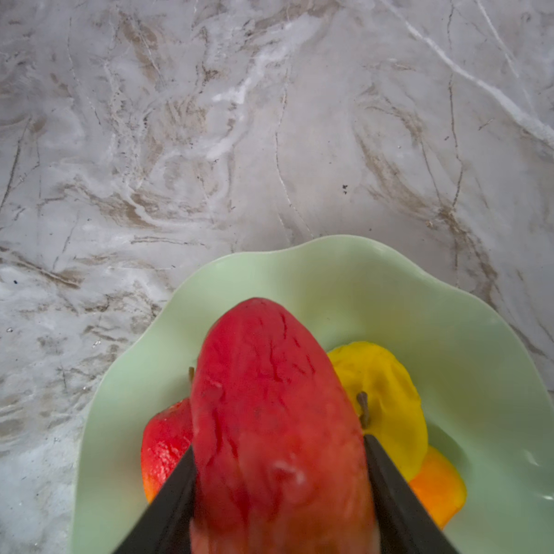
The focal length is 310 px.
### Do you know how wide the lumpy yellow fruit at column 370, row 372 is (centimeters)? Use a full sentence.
The true width of the lumpy yellow fruit at column 370, row 372 is 2.3 centimeters.

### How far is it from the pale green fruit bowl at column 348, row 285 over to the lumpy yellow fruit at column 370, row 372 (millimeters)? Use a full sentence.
The 3D distance between the pale green fruit bowl at column 348, row 285 and the lumpy yellow fruit at column 370, row 372 comes to 43 millimeters.

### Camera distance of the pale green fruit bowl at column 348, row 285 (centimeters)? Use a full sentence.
Relative to the camera, the pale green fruit bowl at column 348, row 285 sits at a depth of 16.3 centimeters.

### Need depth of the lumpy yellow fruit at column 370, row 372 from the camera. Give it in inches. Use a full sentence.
Seen from the camera, the lumpy yellow fruit at column 370, row 372 lies at a depth of 5.5 inches.

